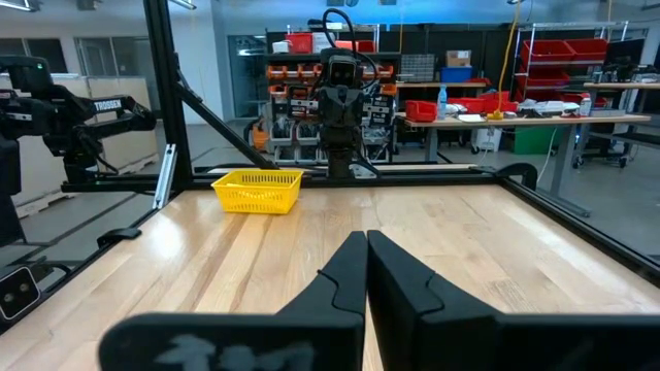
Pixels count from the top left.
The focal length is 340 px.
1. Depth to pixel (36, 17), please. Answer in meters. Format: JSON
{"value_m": 4.16}
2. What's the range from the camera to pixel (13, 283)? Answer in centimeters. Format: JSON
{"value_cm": 35}
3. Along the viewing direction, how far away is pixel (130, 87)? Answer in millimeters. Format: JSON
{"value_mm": 3774}
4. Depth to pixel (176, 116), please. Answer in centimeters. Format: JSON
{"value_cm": 71}
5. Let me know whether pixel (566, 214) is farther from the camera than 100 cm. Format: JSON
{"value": false}
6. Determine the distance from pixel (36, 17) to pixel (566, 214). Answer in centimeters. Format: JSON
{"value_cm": 591}
